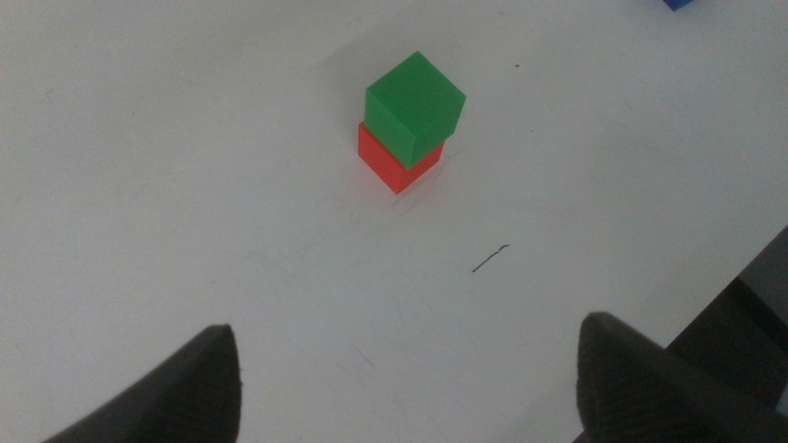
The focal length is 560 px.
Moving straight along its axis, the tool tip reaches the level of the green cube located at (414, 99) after 0.262 m.
